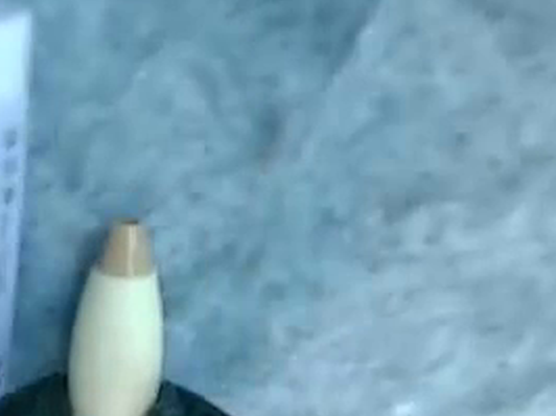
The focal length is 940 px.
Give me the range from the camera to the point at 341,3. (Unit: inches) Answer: About 3.8in.
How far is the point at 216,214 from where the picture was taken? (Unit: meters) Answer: Depth: 0.108m.
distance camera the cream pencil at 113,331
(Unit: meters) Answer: Approximately 0.109m.
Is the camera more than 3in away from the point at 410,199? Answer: yep
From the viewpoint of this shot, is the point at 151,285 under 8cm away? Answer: nope
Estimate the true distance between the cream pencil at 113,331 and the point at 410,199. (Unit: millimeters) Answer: About 37mm.
